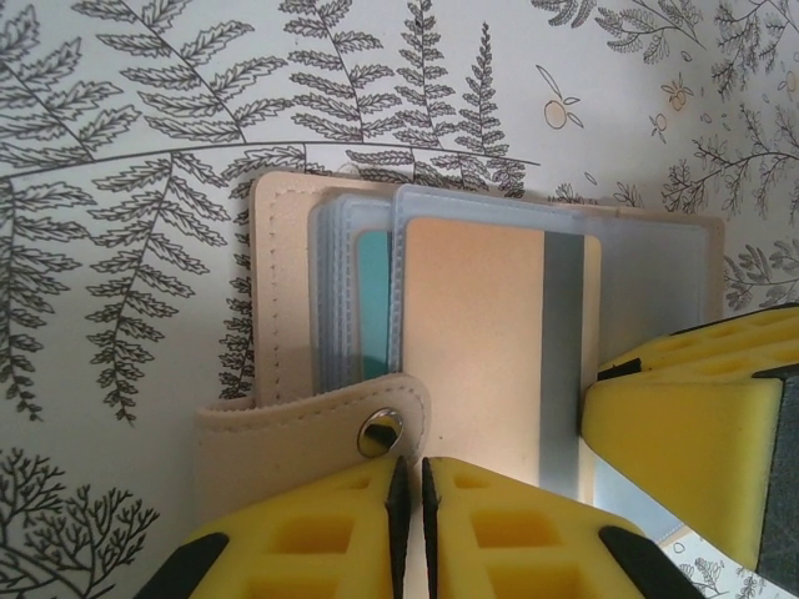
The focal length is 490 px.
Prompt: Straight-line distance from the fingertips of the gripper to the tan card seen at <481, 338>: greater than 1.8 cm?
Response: yes

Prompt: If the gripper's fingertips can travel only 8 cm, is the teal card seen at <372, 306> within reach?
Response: yes

